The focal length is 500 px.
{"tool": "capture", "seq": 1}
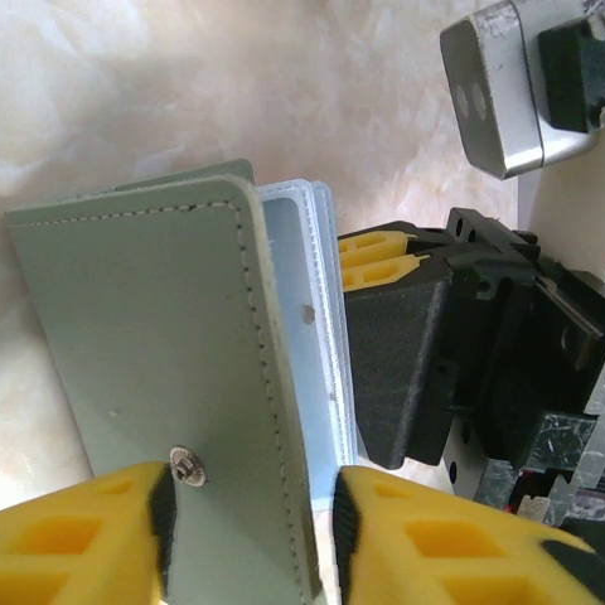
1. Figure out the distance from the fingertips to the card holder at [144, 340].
The card holder at [144, 340] sits 1.4 inches from the gripper's fingertips.
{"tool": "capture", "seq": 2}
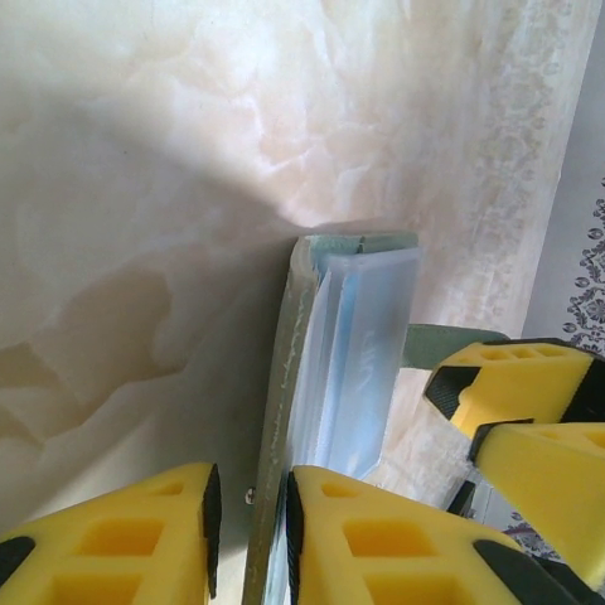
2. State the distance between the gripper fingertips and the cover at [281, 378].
Distance from the claw tips to the cover at [281, 378] is estimated at 1.0 inches.
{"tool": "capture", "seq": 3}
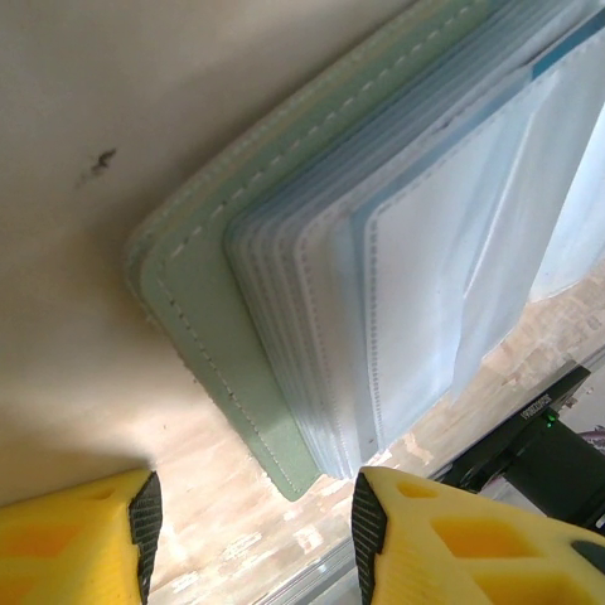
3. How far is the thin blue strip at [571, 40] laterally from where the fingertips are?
The sideways correction needed to align the end effector with the thin blue strip at [571, 40] is 1.6 inches to the right.
